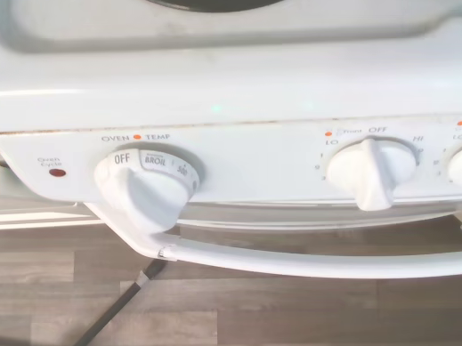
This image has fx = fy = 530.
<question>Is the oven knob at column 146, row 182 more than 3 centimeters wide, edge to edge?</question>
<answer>Yes</answer>
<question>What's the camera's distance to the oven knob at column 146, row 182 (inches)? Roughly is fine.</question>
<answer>12 inches</answer>
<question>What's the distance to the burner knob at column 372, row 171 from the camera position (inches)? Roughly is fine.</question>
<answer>11 inches</answer>
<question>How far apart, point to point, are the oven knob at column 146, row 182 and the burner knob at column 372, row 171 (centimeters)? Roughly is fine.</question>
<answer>13 centimeters</answer>
